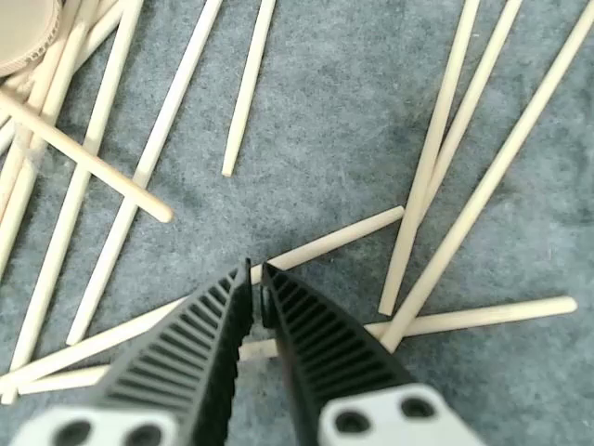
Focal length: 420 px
In this image, the depth of the point at x=542, y=126 is roughly 17 centimeters.
The 3D distance between the point at x=139, y=100 and the point at x=28, y=287 comes to 8 centimeters.
The distance between the lens and the point at x=15, y=142 is 15 centimeters.
The distance from the camera to the point at x=366, y=340 is 10 centimeters.
